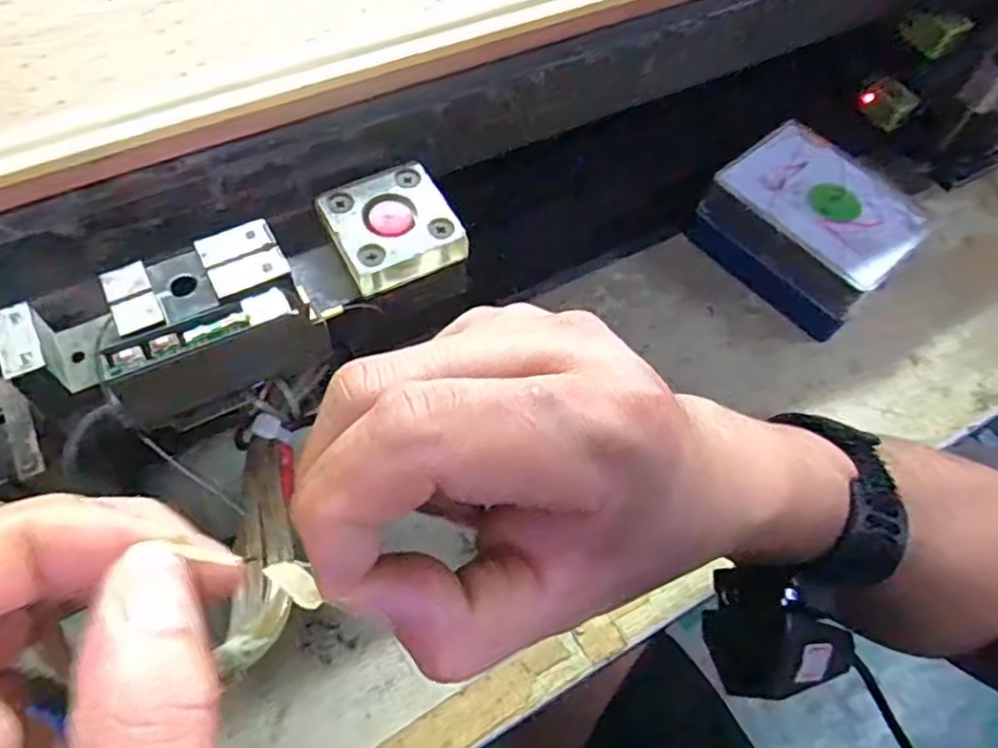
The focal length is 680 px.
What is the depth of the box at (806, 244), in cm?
40.4
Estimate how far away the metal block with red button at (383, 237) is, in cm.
23.9
